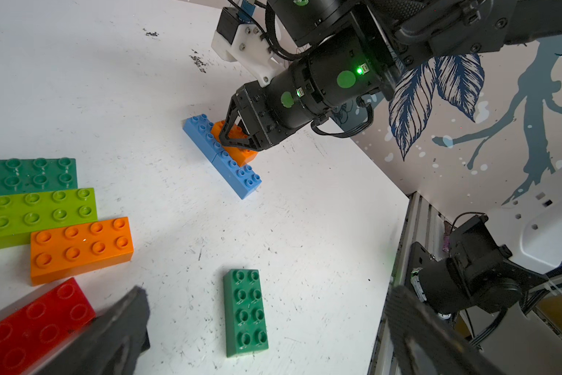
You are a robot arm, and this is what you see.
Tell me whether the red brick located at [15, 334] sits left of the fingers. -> Yes.
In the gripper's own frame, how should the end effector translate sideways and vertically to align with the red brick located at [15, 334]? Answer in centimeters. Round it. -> left: 15 and down: 7
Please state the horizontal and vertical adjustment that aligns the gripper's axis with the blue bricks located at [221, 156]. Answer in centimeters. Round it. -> left: 6 and down: 6
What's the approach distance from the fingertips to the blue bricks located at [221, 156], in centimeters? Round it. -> 23
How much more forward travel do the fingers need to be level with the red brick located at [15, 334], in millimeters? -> 23
